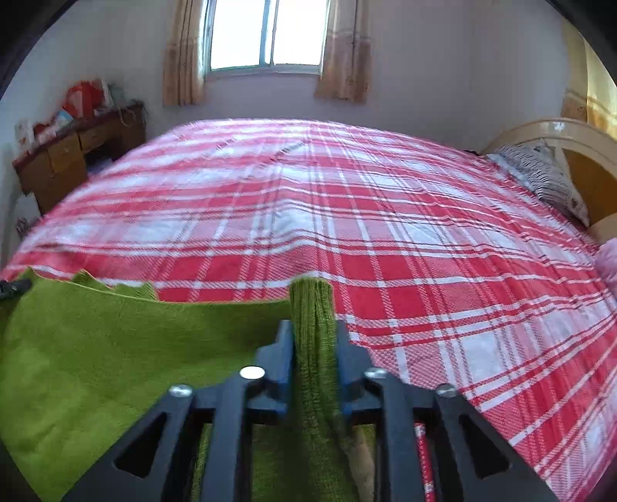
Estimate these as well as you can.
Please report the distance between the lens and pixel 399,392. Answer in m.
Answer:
0.066
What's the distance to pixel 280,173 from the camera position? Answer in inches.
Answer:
14.0
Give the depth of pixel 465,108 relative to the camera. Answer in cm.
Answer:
133.1
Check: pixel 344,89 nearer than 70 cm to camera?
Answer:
no
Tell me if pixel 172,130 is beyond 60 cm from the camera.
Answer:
yes
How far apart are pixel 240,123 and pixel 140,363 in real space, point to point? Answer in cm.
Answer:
95.9
